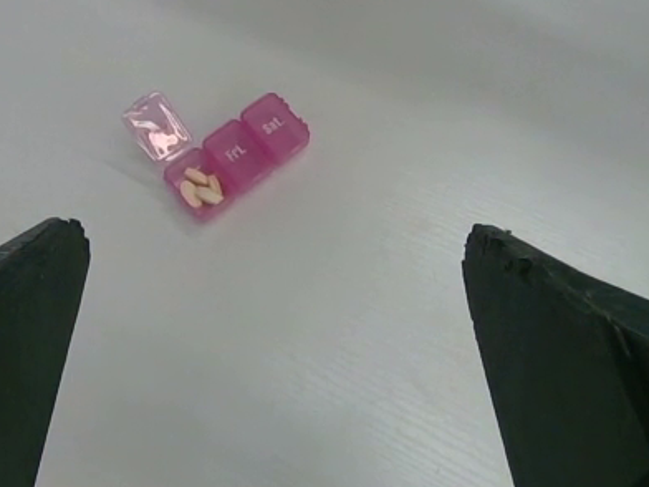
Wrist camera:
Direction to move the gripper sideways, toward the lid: left.
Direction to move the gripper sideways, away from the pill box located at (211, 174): right.
